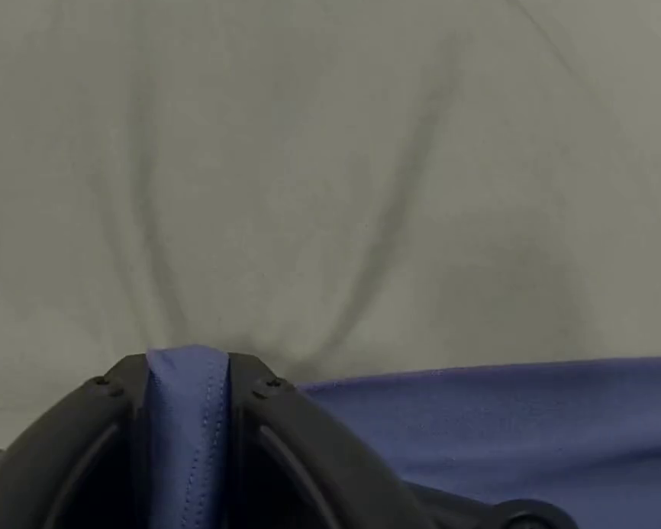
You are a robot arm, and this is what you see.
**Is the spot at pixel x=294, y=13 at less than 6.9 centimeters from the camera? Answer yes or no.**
no

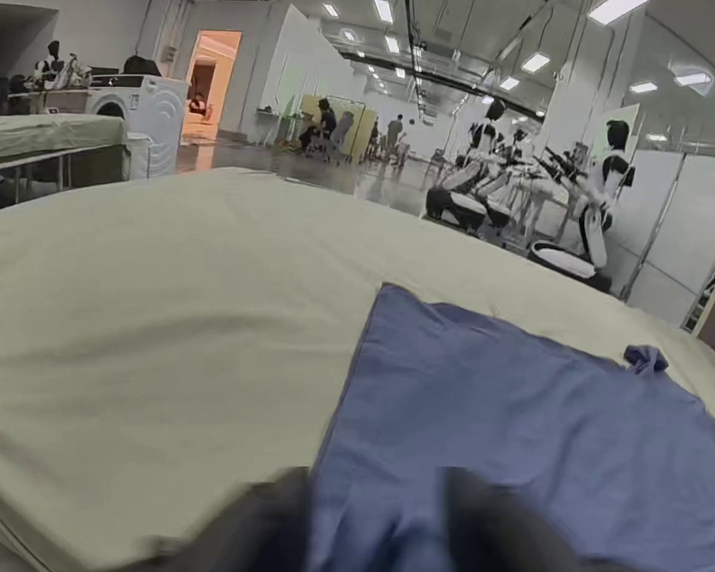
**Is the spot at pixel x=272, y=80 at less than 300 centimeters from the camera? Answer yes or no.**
no

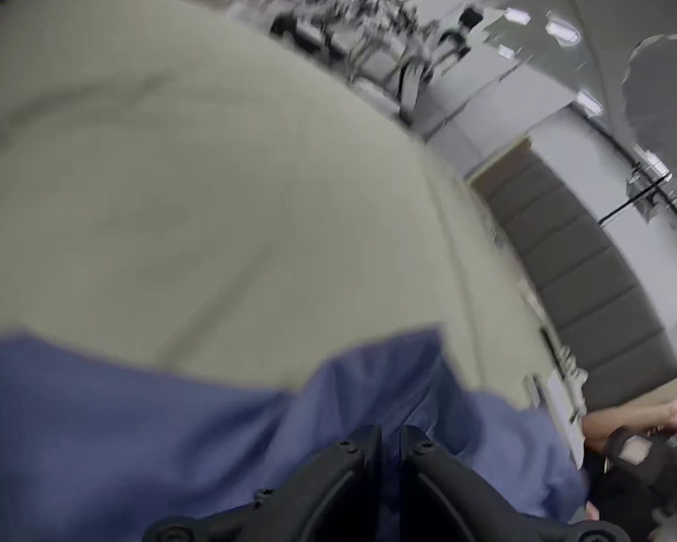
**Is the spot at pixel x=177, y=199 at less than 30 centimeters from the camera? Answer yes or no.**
yes

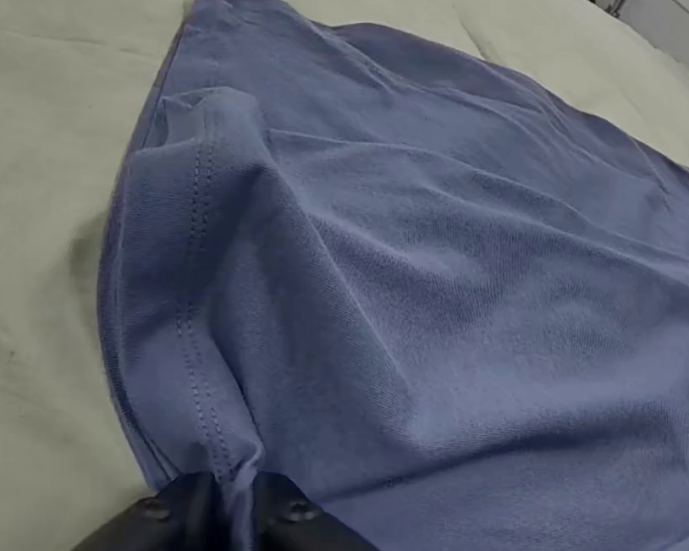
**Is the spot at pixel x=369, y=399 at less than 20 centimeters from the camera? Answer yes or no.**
yes

